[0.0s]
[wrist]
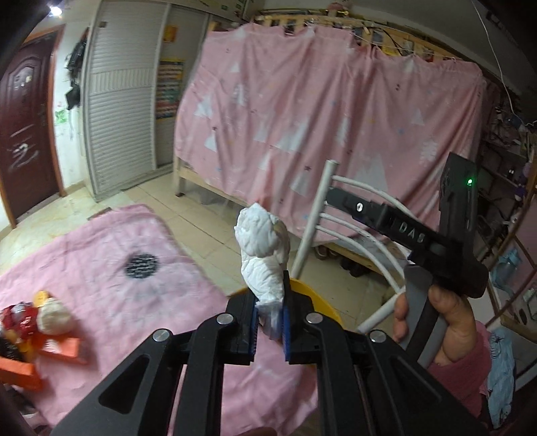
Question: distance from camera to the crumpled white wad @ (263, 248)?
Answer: 99 mm.

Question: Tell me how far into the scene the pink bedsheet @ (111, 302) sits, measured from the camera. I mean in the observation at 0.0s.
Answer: 184 mm.

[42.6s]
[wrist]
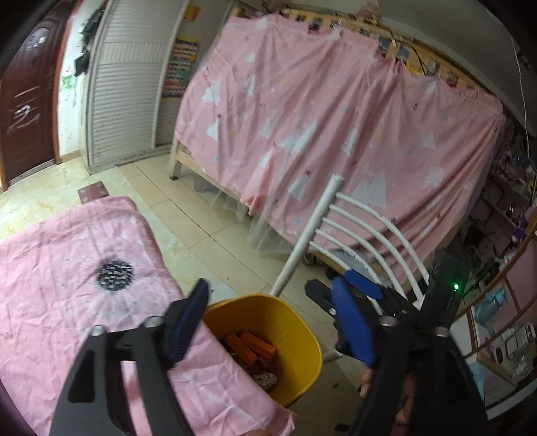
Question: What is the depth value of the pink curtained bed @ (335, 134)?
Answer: 962 mm.

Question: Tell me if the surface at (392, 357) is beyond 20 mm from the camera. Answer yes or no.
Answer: Yes.

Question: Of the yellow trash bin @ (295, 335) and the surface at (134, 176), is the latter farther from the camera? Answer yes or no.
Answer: Yes.

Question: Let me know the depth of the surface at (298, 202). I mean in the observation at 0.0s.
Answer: 1197 mm.

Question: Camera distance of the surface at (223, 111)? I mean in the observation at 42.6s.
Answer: 1178 mm.

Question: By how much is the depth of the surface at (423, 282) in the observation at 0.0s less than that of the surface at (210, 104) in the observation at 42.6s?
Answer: 1059 mm.

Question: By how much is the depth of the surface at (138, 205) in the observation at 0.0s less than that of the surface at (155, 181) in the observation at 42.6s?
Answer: 1258 mm.

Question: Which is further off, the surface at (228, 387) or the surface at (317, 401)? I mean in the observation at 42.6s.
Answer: The surface at (317, 401).

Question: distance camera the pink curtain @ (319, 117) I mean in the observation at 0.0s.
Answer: 998 mm.

